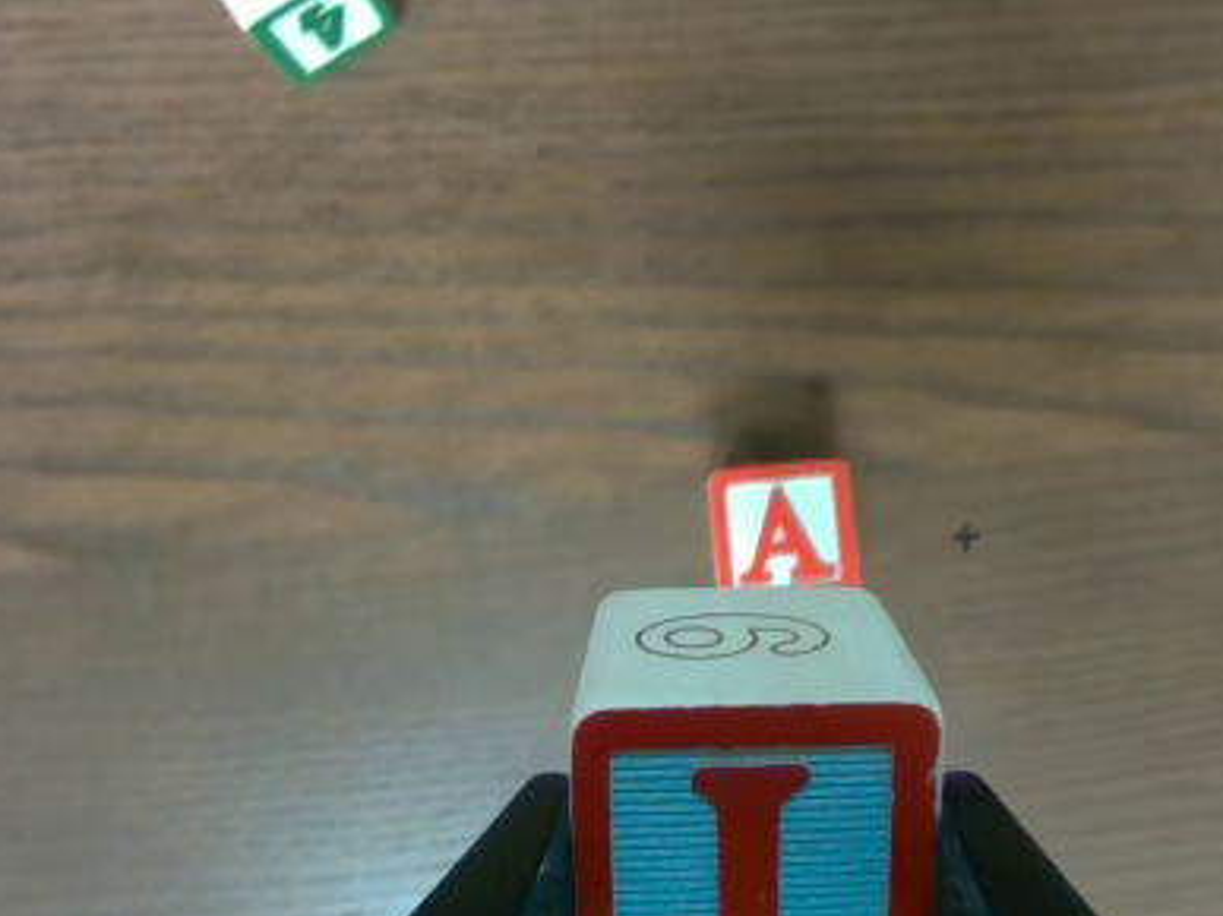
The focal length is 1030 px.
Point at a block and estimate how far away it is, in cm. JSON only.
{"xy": [756, 721], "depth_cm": 7.9}
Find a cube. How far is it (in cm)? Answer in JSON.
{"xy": [785, 529], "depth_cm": 21.4}
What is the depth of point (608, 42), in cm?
25.5
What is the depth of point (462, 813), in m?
0.24
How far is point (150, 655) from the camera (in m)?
0.24
